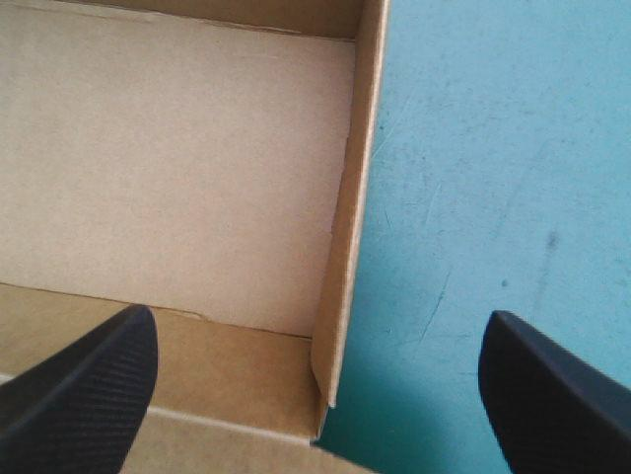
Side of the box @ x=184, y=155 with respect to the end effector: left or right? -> Left
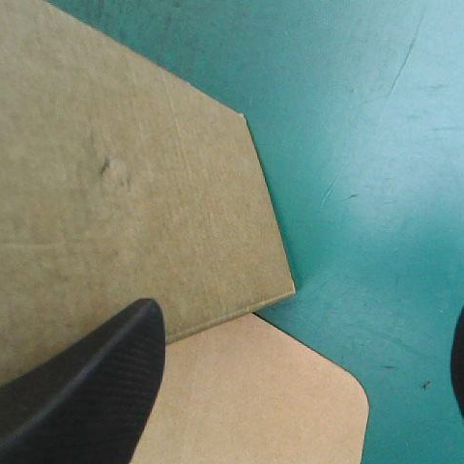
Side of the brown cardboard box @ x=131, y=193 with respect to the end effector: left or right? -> Left
